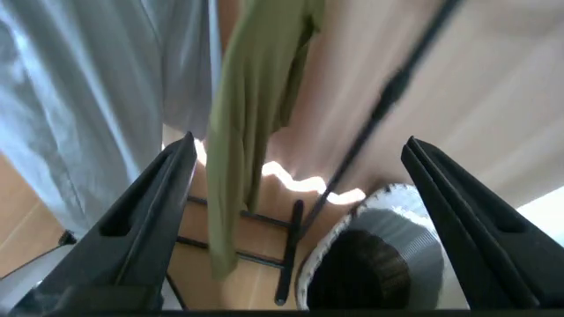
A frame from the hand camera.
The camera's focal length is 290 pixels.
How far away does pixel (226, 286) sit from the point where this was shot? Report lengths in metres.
0.945

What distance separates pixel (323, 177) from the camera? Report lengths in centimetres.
116.7

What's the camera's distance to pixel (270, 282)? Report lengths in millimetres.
975

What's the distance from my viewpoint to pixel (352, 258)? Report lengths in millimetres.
1030

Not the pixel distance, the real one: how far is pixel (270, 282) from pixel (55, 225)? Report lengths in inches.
31.6

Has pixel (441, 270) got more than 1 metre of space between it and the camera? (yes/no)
no

